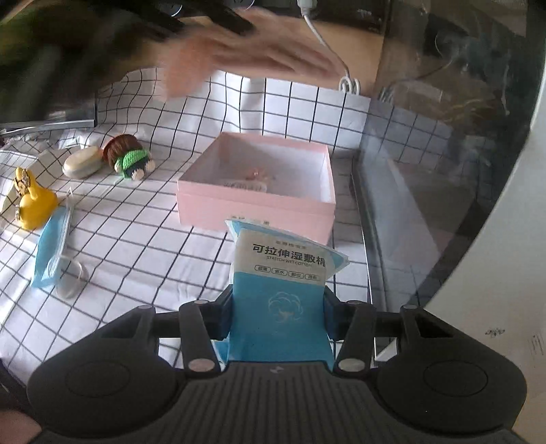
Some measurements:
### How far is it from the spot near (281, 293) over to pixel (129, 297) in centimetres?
Roughly 21.8 cm.

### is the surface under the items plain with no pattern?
no, it has a dark grid pattern

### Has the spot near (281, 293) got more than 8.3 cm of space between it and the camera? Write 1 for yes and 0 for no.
1

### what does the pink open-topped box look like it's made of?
it looks like it's made of cardboard or thin plastic.

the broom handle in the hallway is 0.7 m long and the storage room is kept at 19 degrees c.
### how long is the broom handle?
the broom handle is 0.7 m long.

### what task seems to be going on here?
picking up a packet with a gripper

